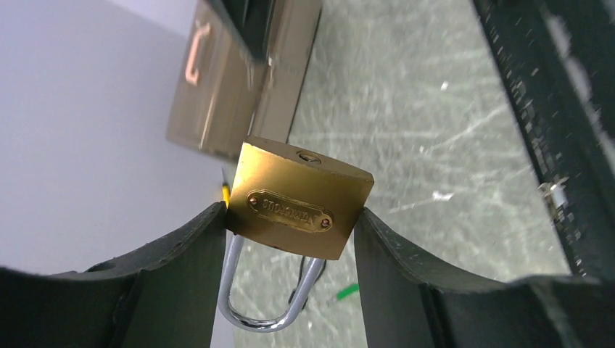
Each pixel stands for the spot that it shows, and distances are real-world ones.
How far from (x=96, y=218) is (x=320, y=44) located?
619mm

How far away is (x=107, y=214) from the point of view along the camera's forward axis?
67.2 centimetres

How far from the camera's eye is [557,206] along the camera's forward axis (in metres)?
0.380

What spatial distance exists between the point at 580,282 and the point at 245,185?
0.114 meters

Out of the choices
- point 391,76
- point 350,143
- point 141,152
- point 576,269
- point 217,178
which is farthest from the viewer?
point 217,178

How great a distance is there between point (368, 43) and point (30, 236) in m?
0.737

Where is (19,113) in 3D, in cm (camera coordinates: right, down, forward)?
(-56.3, -12.3, 60.6)

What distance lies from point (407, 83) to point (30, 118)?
734mm

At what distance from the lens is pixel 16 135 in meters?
0.596

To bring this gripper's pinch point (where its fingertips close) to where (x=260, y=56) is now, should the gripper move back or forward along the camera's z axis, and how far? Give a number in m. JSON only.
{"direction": "forward", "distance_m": 0.144}

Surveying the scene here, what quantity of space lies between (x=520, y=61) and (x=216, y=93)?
0.501m

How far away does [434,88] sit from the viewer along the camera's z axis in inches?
20.12

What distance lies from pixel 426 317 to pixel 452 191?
0.449 meters

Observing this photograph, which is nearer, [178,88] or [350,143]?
[350,143]

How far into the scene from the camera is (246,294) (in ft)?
2.519

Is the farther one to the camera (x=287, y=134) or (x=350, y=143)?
(x=287, y=134)

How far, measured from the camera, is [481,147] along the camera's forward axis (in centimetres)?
45.0

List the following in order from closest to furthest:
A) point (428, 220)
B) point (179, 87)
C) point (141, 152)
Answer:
point (428, 220)
point (179, 87)
point (141, 152)

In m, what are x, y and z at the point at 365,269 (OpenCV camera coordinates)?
(0.024, 0.038, 0.127)

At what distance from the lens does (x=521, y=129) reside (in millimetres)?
419

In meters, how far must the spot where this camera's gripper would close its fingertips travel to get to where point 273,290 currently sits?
0.612

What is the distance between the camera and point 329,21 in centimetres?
70.6

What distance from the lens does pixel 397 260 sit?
0.085 meters

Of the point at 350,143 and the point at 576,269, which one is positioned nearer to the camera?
the point at 576,269

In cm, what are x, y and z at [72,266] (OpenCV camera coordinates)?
(-45.6, 17.6, 60.4)

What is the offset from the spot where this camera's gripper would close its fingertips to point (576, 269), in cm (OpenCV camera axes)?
(32.0, 9.1, 21.0)

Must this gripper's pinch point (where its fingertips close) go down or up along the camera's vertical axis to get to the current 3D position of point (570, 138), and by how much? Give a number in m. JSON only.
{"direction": "up", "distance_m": 0.064}
